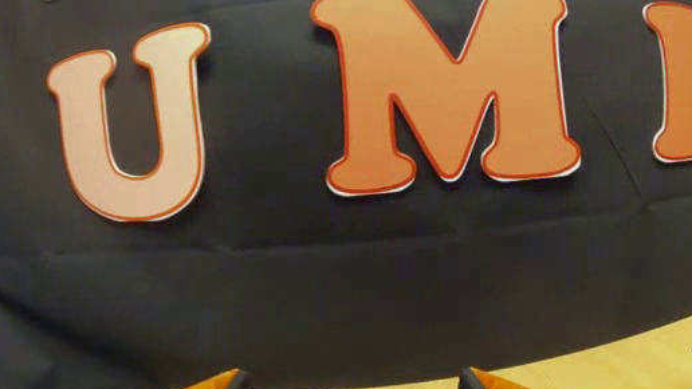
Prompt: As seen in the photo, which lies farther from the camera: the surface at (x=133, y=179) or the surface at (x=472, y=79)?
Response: The surface at (x=133, y=179).

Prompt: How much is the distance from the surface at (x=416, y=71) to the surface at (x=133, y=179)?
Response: 19.3 inches.

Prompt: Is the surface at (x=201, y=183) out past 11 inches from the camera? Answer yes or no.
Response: Yes.

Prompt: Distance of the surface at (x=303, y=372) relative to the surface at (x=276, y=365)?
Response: 2.0 inches.

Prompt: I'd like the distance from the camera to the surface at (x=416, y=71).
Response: 22.6 inches.

